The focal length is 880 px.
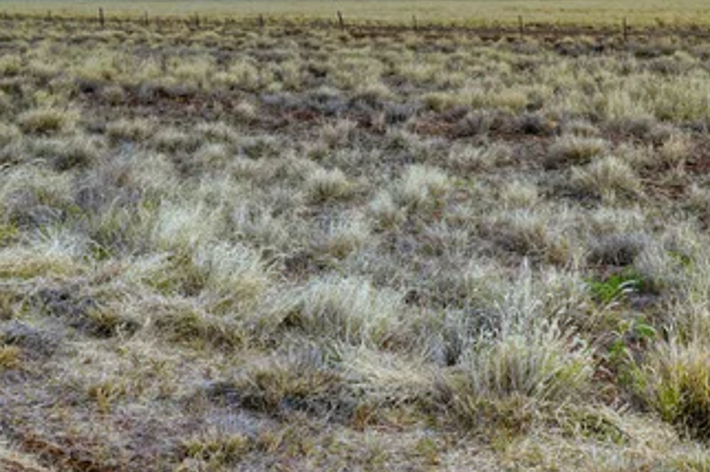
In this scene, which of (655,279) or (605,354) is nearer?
(605,354)

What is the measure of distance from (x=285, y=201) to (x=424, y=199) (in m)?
1.58

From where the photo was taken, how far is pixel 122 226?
27.2 ft

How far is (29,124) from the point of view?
15513mm

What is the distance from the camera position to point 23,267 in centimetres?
694

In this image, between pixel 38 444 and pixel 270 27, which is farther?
pixel 270 27

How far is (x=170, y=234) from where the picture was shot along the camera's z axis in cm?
772

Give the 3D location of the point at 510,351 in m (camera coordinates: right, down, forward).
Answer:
(0.86, 0.64, 4.82)

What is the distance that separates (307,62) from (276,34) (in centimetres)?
1902

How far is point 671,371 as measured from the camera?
464cm

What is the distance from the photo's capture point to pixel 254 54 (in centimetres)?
3190

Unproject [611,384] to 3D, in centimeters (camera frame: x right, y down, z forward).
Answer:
(150, 87, 504)

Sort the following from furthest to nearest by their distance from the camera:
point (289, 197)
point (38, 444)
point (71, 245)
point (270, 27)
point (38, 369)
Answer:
point (270, 27), point (289, 197), point (71, 245), point (38, 369), point (38, 444)

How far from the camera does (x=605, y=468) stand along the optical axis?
12.7 feet

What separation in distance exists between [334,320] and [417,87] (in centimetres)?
1616

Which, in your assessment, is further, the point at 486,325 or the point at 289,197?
the point at 289,197

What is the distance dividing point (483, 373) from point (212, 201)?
5590 mm

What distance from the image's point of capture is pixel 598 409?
4618 millimetres

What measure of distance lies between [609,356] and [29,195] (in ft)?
21.7

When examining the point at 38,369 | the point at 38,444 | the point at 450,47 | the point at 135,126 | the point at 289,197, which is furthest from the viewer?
the point at 450,47

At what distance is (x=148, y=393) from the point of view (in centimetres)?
496

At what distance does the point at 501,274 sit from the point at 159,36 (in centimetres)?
3869

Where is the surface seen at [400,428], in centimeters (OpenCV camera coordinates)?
(24, 100, 457)
